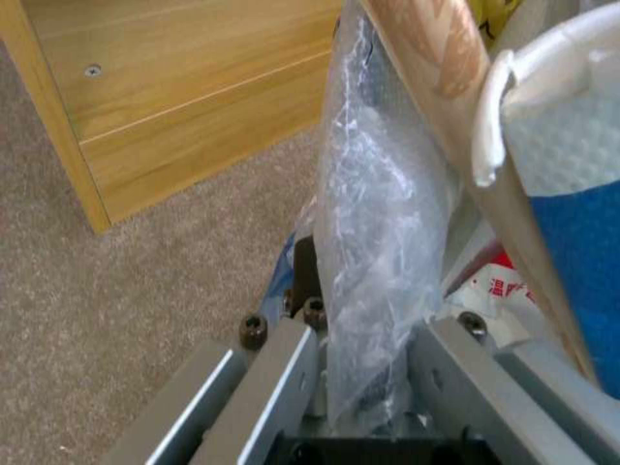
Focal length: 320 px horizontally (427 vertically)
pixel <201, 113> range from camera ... 13.9 in.
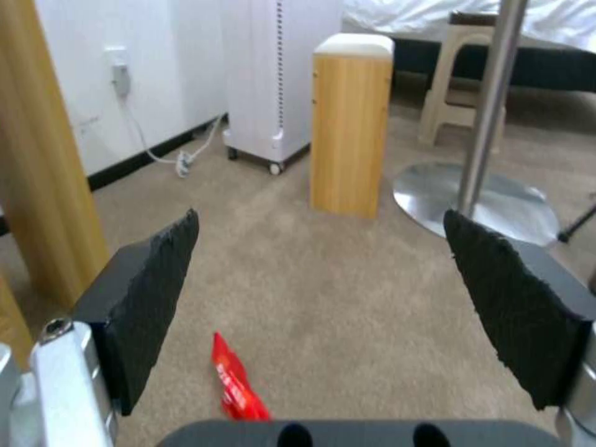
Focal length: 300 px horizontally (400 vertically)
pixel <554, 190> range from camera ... 50.6 in.
